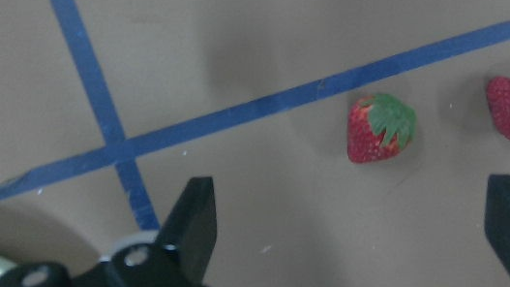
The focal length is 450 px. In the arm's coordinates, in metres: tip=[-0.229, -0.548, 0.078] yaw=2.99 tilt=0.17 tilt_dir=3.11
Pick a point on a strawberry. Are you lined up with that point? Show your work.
Strawberry: at (381, 122)
Going straight down, the gripper lands at: (320, 130)
Offset right in the picture: about 0.024 m
Offset up in the picture: about 0.011 m
Picture right, in the arm's axes = (cos(yaw), sin(yaw)) = (cos(2.99), sin(2.99)) = (-0.989, 0.151)
Picture up, in the arm's axes = (-sin(yaw), cos(yaw)) = (-0.151, -0.989)
Move = offset right * picture right + offset up * picture up = 0.024 * (-0.989, 0.151) + 0.011 * (-0.151, -0.989) = (-0.025, -0.007) m
Target = tip + move = (-0.229, -0.548) + (-0.025, -0.007) = (-0.254, -0.555) m
Length of the move = sqrt((-0.025)^2 + (-0.007)^2) = 0.026 m
Lined up (within 0.02 m)? 0.026 >= 0.02, so no
